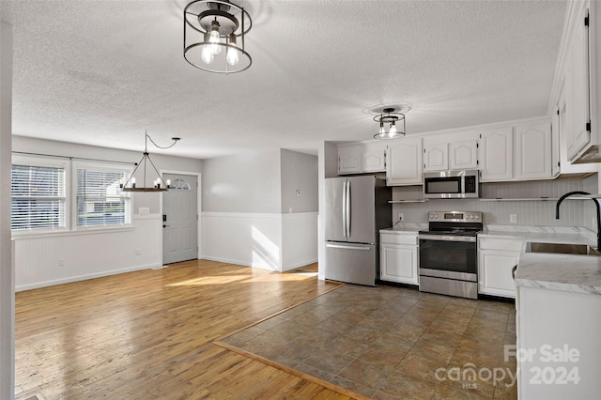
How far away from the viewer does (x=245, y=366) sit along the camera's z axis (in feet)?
8.66

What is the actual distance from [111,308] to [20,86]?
105 inches

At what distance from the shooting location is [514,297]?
162 inches

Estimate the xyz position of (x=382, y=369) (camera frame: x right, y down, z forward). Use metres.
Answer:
(0.64, 1.33, 2.57)

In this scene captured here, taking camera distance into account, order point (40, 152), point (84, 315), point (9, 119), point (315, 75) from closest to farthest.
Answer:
point (9, 119) < point (315, 75) < point (84, 315) < point (40, 152)

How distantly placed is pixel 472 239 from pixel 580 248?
1.30 meters

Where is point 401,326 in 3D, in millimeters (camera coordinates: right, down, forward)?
(1059, 1325, 3451)

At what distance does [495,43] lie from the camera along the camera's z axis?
222 centimetres

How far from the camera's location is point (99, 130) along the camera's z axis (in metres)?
4.64

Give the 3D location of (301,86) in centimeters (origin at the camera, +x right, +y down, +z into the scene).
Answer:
(1, -103, 300)

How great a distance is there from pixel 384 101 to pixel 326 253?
288 cm

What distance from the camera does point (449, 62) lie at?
2.51 meters

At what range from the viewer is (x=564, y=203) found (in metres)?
4.20

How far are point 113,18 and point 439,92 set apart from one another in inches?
107

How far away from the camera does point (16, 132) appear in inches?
187

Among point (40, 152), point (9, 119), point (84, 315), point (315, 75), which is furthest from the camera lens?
point (40, 152)

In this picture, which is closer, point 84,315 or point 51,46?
point 51,46

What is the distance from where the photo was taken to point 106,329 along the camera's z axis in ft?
11.4

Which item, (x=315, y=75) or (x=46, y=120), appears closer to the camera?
(x=315, y=75)

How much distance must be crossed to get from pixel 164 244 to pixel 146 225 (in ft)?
2.12

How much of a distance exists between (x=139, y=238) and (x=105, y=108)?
3.55 m

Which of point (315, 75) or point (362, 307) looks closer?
point (315, 75)

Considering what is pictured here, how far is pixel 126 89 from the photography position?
307 centimetres
